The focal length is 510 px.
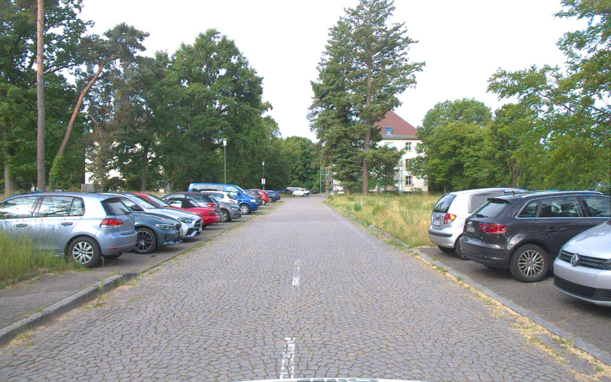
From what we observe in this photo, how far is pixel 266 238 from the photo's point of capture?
53.0 feet

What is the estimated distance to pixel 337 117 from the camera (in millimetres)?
75628

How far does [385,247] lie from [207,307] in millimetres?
7814

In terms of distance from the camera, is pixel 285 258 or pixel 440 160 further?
pixel 440 160

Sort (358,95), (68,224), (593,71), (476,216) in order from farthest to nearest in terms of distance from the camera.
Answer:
(358,95) → (593,71) → (68,224) → (476,216)

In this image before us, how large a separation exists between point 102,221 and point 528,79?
12087 mm

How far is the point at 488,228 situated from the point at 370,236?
28.0 ft

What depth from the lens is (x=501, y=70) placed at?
15.5m

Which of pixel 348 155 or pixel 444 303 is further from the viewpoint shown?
pixel 348 155

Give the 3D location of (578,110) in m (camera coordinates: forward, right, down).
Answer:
(14.19, 7.40, -2.02)

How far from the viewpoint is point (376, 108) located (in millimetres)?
69127

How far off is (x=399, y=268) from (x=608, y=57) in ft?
25.0

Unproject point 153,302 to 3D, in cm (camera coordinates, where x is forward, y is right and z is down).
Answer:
(716, -219, 153)

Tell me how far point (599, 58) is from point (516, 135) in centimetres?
309

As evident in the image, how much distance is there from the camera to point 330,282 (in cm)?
856

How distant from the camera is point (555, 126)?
45.6 ft

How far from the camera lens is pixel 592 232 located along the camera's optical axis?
22.8ft

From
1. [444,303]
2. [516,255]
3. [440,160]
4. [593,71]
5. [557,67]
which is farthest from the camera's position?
[440,160]

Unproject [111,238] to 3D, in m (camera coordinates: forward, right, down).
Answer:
(10.40, -4.03, 0.97)

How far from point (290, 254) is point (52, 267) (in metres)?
5.09

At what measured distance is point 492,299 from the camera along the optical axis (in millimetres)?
7661

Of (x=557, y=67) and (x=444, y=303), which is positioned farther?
(x=557, y=67)

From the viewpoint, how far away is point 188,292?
793 centimetres
